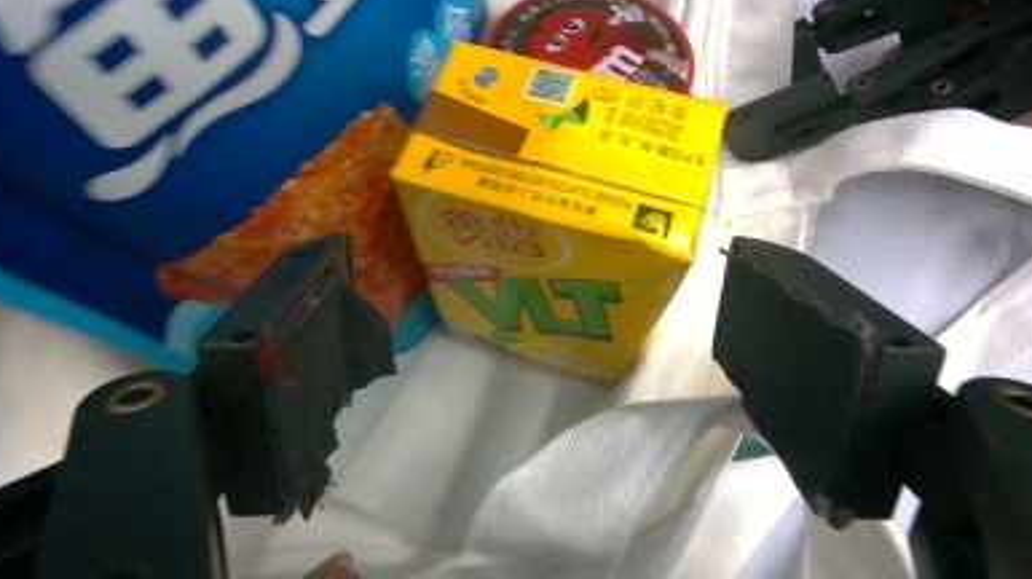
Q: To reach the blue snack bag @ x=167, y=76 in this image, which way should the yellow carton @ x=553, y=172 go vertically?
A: up
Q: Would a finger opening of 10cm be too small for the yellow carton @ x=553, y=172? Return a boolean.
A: false
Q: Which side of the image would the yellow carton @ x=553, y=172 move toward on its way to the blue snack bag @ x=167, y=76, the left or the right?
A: left
